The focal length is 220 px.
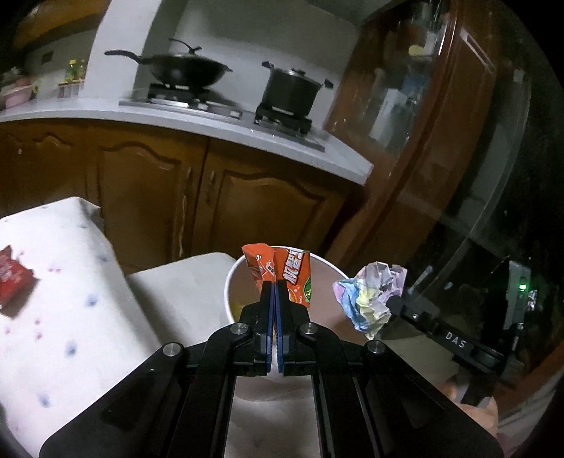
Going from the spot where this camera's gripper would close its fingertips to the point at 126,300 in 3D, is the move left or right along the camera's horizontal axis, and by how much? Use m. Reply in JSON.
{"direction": "left", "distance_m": 0.173}

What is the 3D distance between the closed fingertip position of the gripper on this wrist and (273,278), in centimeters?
0.7

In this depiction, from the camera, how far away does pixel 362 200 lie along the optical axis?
2.212 ft

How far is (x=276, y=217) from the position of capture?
2.305 ft

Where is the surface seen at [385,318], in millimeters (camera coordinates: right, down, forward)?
(110, 84, 179)

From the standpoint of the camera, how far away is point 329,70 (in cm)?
86.2

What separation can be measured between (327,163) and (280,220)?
0.789 feet

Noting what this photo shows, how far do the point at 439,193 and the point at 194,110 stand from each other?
31.29 inches

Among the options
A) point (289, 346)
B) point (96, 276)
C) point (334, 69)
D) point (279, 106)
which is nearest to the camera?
point (289, 346)

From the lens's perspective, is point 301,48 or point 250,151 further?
point 301,48

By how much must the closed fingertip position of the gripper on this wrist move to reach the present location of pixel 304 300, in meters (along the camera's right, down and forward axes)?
(0.021, 0.011, 0.008)

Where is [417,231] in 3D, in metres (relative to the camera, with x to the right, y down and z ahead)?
(0.477, 0.000, 0.599)

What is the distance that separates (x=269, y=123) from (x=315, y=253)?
507 mm

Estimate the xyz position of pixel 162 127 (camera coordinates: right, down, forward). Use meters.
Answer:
(-0.308, -0.293, 0.505)

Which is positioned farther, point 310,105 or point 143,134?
point 310,105

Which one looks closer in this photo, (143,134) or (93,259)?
(93,259)

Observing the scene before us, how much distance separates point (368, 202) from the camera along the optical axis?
0.645 m

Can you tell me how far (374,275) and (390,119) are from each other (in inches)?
28.01

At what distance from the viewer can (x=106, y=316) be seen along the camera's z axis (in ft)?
0.546

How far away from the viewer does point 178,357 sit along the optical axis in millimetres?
61

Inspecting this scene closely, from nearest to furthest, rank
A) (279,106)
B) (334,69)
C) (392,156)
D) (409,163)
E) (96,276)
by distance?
(96,276) < (409,163) < (392,156) < (279,106) < (334,69)

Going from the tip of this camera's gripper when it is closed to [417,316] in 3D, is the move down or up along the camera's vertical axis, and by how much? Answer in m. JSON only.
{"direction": "down", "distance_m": 0.046}

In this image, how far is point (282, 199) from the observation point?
666mm

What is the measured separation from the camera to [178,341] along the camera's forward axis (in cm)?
37.1

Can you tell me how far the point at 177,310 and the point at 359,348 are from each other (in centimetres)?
45.0

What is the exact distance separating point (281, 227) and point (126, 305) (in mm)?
570

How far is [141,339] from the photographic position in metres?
0.175
